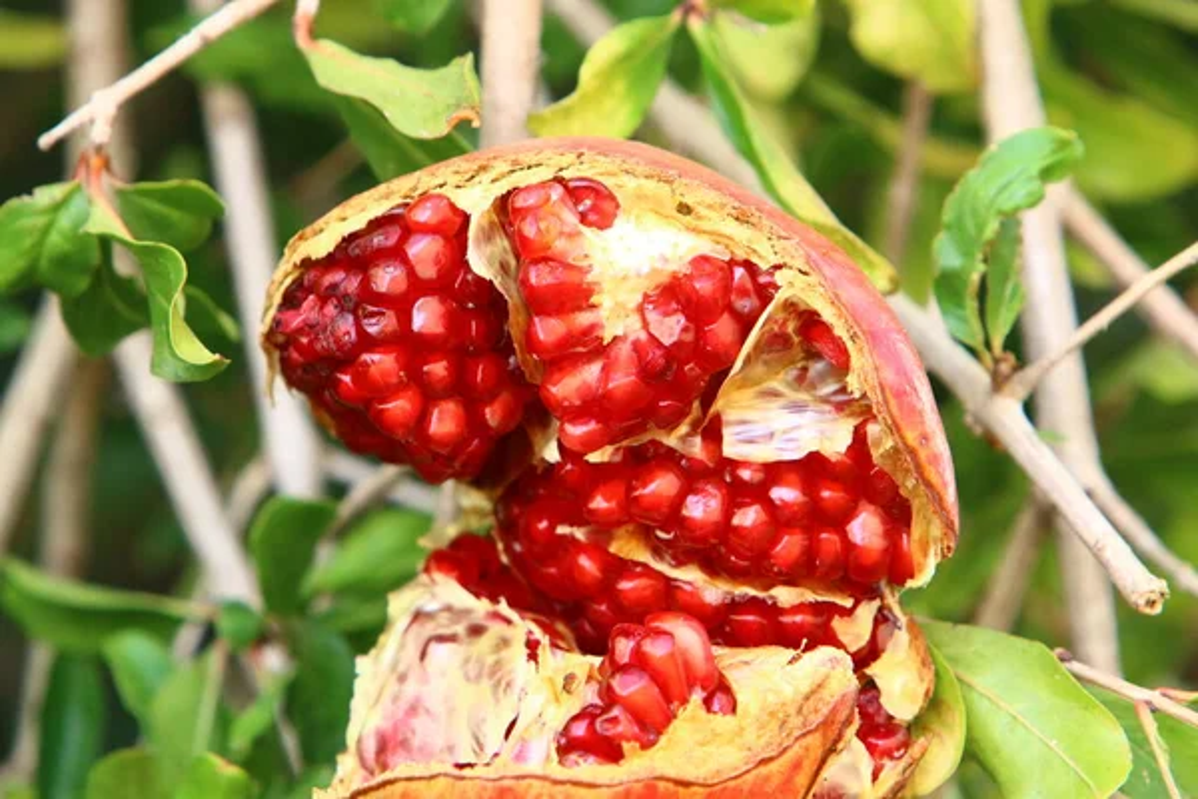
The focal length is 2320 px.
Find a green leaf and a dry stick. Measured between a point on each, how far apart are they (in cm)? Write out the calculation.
Green leaf: at (777, 160), depth ≈ 34.8 cm
Dry stick: at (1031, 456), depth ≈ 32.3 cm
Offset across the image ≈ 5.5 cm
Depth offset = 34.8 − 32.3 = 2.5 cm
Straight-line distance = √(offset across the image² + depth offset²) = √(5.5² + 2.5²) = 6.0 cm
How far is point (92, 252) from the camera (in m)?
0.341
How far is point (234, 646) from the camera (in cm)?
37.9
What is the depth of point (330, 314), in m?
0.326
